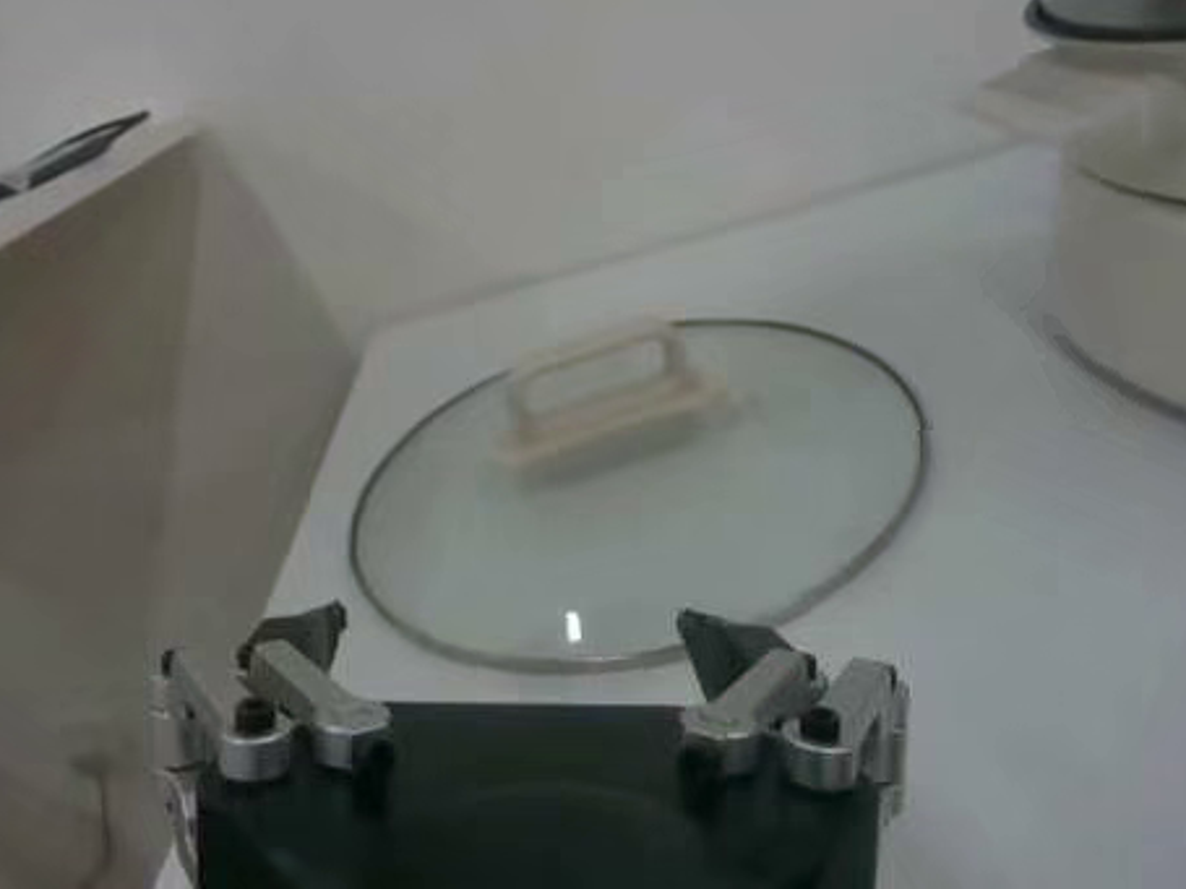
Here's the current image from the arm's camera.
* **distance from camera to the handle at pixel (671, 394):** 41.0 cm
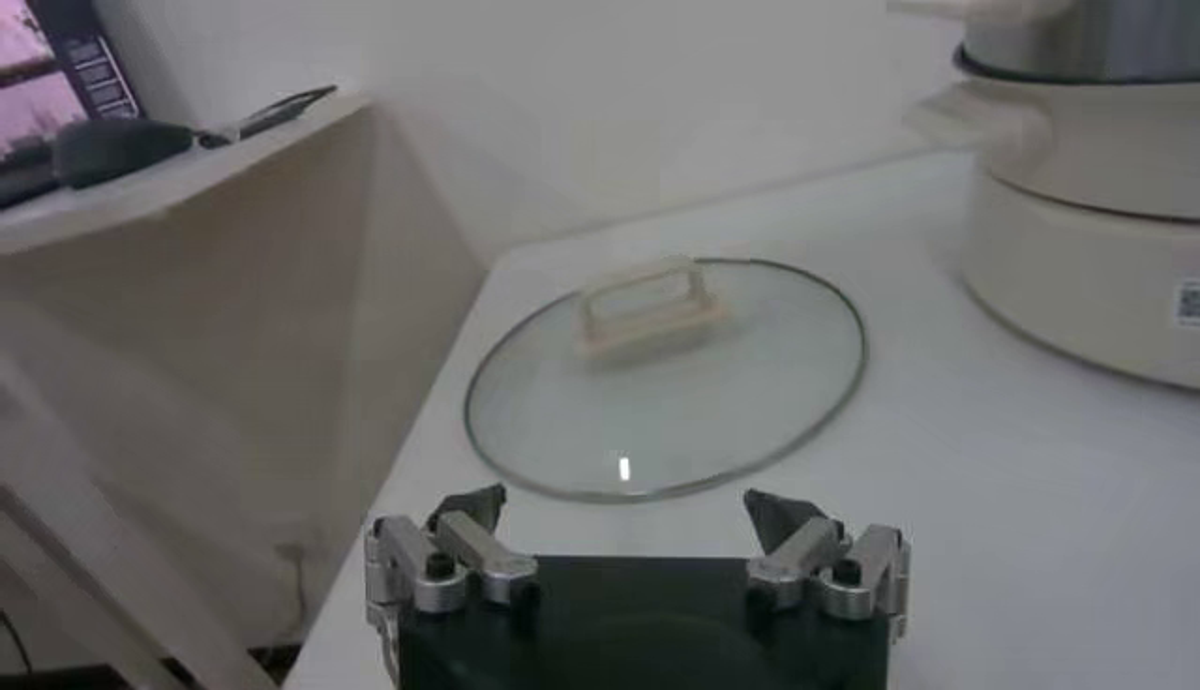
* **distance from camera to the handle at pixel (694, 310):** 41.9 cm
